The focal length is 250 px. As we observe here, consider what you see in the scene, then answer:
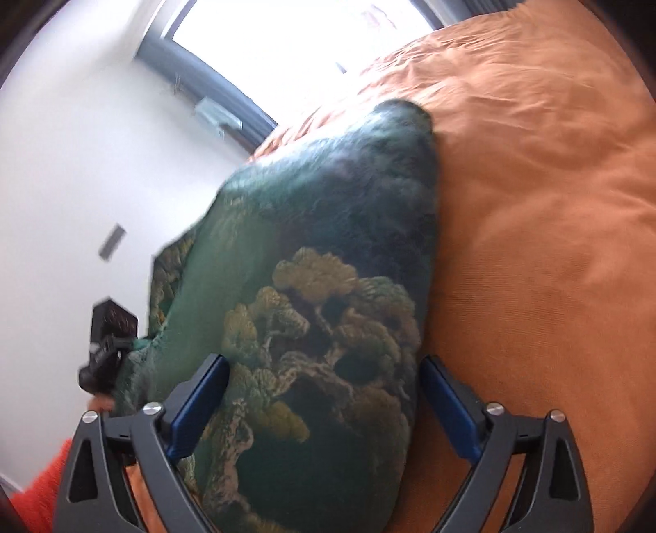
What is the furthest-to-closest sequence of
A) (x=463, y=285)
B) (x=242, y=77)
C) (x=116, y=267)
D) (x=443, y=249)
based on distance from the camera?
(x=242, y=77) > (x=116, y=267) > (x=443, y=249) > (x=463, y=285)

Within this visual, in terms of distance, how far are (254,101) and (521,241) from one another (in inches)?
112.24

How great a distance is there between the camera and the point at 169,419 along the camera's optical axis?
6.5cm

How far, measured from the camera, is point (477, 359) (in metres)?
0.104

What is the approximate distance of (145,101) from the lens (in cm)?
137.3

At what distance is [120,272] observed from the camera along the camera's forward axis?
1.262 metres

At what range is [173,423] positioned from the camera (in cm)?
6.4

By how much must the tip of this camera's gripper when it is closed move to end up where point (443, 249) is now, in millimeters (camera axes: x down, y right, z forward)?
(-58, 77, 21)

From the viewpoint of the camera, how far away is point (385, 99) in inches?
14.40

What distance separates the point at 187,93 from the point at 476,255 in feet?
8.616

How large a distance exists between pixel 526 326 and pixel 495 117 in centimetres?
21.0

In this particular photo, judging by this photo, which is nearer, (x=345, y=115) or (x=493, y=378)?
(x=493, y=378)

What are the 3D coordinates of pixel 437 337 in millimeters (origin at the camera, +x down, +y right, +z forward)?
(31, 62, 125)

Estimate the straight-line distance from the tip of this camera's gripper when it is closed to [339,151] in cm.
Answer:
12.4

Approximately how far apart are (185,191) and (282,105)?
4.553 feet

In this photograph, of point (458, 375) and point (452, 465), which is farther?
point (458, 375)

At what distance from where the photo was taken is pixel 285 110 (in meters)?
2.194

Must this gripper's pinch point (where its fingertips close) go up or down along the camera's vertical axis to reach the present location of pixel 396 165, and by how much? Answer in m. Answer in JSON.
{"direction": "up", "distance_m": 0.107}

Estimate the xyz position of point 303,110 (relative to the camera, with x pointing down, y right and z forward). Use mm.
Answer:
(-736, -87, 893)

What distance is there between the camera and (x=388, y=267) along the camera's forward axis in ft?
0.358

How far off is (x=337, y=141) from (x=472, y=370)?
0.171 m

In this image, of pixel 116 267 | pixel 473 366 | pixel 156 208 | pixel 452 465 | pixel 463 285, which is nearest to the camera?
pixel 452 465

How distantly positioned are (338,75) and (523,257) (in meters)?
2.495

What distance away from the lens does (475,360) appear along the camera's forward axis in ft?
0.344

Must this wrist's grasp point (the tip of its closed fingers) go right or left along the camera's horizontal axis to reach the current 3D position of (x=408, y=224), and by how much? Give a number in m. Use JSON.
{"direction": "right", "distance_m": 0.042}

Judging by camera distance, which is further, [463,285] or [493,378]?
[463,285]

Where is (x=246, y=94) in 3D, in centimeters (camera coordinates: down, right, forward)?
(-197.3, -82.1, 201.1)
